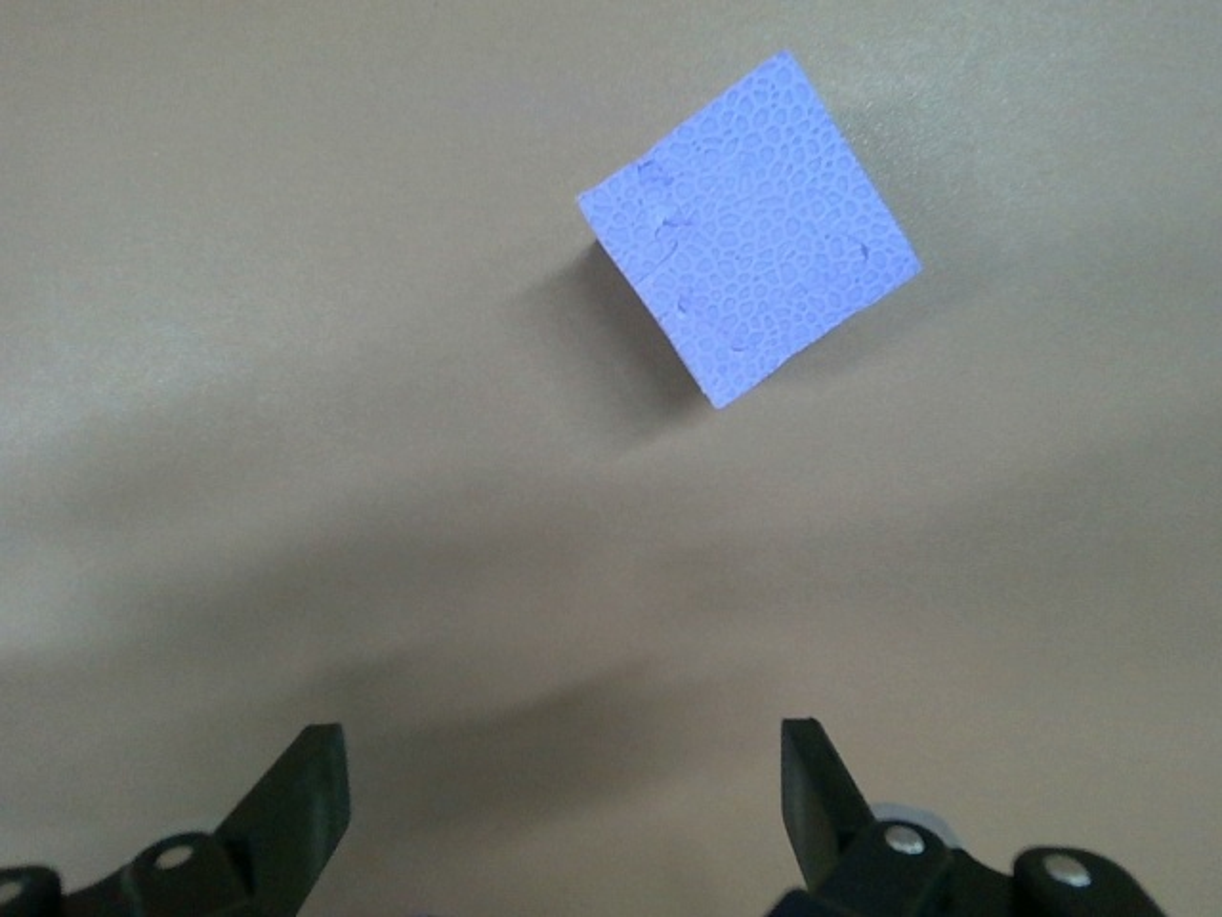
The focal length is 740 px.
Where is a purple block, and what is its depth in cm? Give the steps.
Pixel: (753, 234)
Edges: (645, 303), (854, 159)
Size in the image = √((854 − 645)² + (303 − 159)²) = 254 px
Physical size ≈ 5.5 cm
Distance from the camera = focal length × physical size ÷ size in the image = 740 × 5.5 ÷ 254 = 16.0 cm
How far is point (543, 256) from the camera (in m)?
0.23
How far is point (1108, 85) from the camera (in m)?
0.22
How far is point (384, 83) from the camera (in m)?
0.23
